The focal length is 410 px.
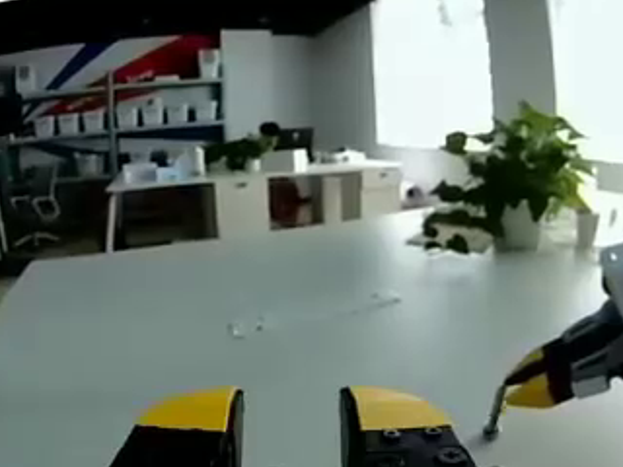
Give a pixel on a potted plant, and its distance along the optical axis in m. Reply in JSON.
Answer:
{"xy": [507, 176], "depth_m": 0.862}

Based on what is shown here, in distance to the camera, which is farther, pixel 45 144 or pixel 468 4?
pixel 45 144

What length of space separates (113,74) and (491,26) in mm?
4393

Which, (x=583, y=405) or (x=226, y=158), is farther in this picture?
(x=226, y=158)

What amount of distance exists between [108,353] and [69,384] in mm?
89

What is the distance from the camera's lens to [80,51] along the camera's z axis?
14.239 ft

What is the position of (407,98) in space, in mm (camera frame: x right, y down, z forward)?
(958, -1308, 3817)

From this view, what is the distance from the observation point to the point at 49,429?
341 mm

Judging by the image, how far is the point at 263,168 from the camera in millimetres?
3272

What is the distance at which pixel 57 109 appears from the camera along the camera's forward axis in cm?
429.0

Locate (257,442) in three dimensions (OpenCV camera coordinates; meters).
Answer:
(-0.049, 0.203, 0.361)

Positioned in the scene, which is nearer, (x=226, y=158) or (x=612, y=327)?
(x=612, y=327)

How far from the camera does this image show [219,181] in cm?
285.0

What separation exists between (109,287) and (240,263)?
0.972 feet

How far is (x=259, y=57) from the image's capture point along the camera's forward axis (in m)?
5.154

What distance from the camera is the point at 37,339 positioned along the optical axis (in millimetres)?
528

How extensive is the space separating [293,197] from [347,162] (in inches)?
31.36

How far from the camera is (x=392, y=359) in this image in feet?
1.673
